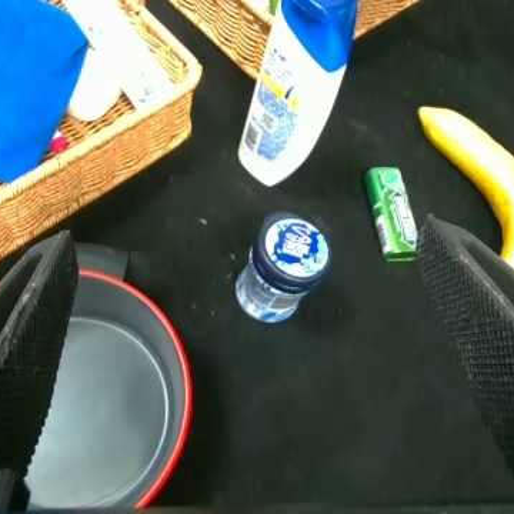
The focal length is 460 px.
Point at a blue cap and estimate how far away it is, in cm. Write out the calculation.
Position in the image: (290, 257)
Endpoints: (257, 237), (324, 270)
Apparent size = sqrt((324 - 257)^2 + (270 - 237)^2) = 75 px
Real size ≈ 4.5 cm
Distance = focal length * real size / apparent size = 460 * 4.5 / 75 = 27.6 cm
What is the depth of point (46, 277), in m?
0.102
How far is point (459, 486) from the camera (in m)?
0.309
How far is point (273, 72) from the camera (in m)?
0.309
